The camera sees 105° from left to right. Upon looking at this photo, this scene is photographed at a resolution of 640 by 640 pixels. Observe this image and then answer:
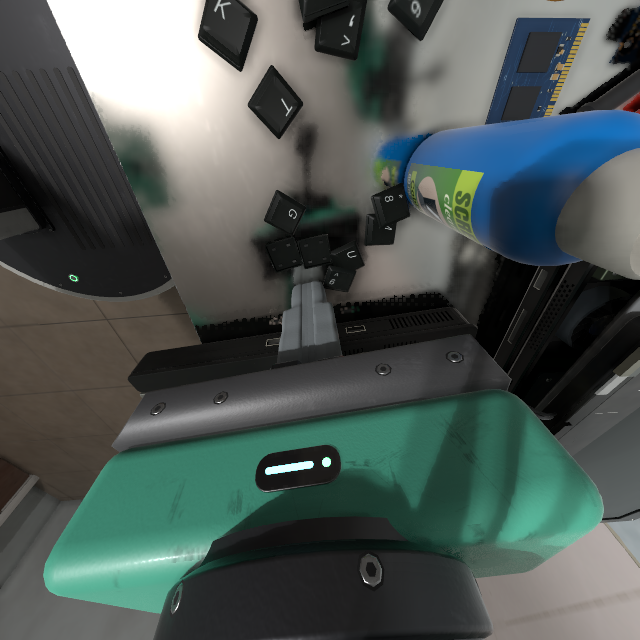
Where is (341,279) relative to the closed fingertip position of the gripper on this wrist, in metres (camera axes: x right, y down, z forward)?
(0.020, -0.009, -0.010)

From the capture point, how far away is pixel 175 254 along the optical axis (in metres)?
0.144

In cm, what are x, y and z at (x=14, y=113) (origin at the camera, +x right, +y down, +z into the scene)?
(-52.8, -35.7, 41.9)

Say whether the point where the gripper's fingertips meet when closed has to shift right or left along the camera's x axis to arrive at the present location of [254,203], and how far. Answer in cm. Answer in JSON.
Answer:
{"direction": "left", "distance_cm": 2.9}

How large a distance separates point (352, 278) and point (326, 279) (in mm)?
16

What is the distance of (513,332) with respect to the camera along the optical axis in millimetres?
184

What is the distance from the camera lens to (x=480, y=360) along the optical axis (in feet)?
0.222

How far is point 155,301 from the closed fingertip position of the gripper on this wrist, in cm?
100.8

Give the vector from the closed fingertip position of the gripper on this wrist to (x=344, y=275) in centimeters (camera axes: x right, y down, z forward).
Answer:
(2.2, -1.1, -1.3)

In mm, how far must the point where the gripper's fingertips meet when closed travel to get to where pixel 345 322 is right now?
34

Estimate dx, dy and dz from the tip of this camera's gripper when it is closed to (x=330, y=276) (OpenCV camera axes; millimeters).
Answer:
(13, -11, -12)

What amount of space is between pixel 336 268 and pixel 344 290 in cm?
1.8

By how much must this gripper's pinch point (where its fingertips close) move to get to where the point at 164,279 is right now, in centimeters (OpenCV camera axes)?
(-38.4, -8.5, 44.5)

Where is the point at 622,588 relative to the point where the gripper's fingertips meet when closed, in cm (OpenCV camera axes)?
(43.8, 39.9, 18.2)

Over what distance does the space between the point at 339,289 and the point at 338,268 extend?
0.051 feet

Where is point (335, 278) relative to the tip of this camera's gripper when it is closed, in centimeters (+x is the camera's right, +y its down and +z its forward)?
(1.6, -1.0, -1.1)

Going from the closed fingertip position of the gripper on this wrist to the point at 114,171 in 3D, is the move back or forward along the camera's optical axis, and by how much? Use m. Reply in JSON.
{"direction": "forward", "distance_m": 0.311}

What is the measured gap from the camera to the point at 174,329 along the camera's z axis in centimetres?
102.6

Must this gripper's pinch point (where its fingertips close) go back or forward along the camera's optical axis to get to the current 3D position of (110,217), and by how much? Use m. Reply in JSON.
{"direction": "forward", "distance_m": 0.357}

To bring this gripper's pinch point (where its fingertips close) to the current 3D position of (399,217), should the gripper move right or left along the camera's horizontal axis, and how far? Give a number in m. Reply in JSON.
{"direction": "right", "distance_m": 0.050}
